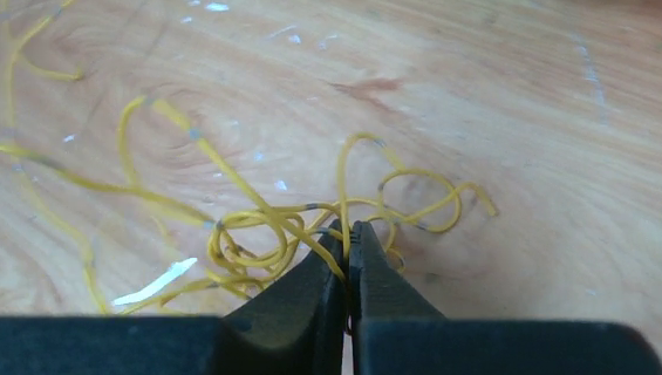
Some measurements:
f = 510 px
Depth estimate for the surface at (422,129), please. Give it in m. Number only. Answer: 0.162
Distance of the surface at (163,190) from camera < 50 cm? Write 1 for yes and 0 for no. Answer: 1
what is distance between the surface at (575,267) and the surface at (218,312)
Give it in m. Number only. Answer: 0.113
